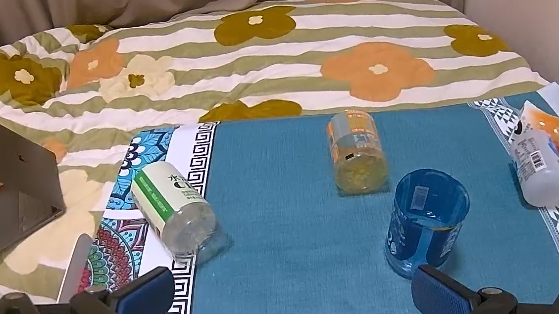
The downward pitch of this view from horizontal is 43 deg.
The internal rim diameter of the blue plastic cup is 5.8cm.
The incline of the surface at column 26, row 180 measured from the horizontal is 59 deg.
